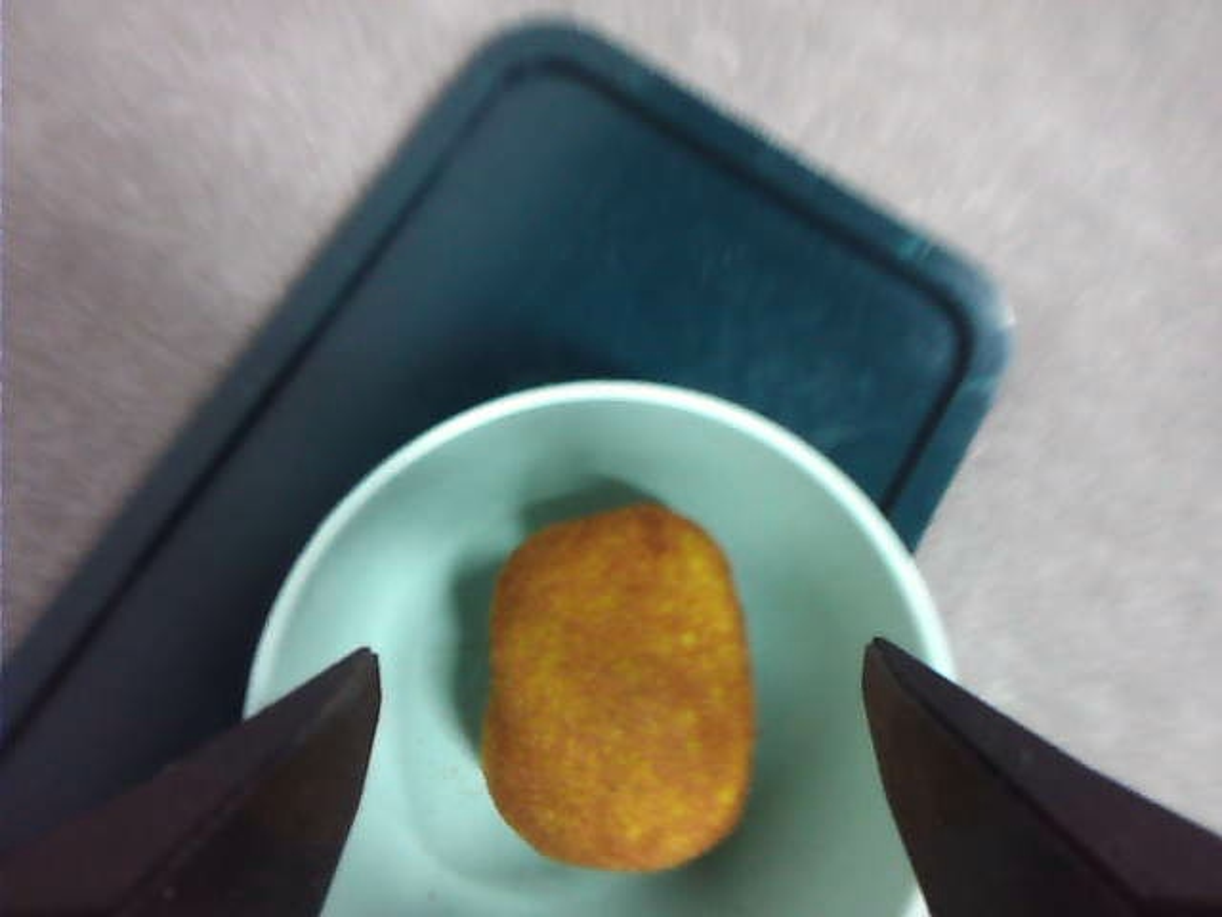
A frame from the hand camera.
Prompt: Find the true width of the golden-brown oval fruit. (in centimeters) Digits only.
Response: 5.1

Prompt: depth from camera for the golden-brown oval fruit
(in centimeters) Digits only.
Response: 16.0

